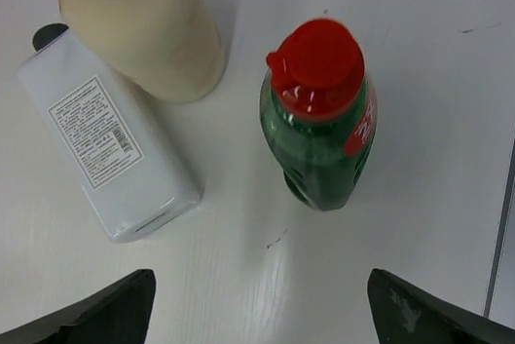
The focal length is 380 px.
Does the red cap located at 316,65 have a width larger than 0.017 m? yes
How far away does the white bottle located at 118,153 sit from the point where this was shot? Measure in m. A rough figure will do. 0.29 m
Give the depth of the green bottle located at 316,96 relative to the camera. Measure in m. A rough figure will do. 0.12 m
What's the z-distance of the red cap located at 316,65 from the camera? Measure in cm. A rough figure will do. 12 cm
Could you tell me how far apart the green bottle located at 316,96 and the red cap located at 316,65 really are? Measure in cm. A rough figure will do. 1 cm
